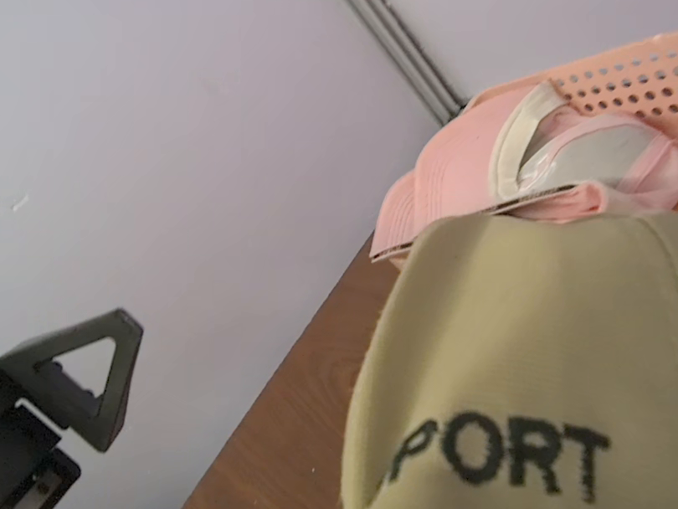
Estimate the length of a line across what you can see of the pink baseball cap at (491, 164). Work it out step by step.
True size ≈ 22.6 cm
Opposite edges: (395, 181), (663, 134)
Size in the image = √((663 − 395)² + (181 − 134)²) = 272 px
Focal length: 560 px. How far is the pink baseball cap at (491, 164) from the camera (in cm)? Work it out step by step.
Distance from the camera = focal length × true size / size in the image = 560 × 22.6 / 272 = 46.5 cm
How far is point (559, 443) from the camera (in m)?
0.08
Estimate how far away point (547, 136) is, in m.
0.51
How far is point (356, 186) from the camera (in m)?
0.79
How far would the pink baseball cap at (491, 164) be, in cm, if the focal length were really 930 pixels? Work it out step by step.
Distance from the camera = focal length × true size / size in the image = 930 × 22.6 / 272 = 77.3 cm
